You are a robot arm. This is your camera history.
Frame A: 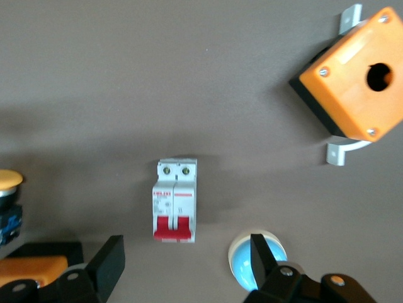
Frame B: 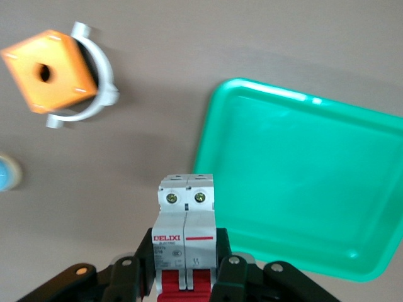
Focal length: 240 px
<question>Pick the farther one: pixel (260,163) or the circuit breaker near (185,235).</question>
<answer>Pixel (260,163).</answer>
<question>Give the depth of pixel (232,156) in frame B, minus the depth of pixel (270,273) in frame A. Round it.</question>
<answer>26cm.</answer>
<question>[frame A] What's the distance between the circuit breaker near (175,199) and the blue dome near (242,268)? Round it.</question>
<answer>Approximately 11cm.</answer>
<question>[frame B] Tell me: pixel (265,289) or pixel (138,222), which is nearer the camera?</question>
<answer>Pixel (265,289).</answer>
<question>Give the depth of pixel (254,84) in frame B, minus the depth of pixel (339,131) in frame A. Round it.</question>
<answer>10cm.</answer>
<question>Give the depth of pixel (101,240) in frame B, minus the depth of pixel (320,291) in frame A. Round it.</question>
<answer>32cm.</answer>
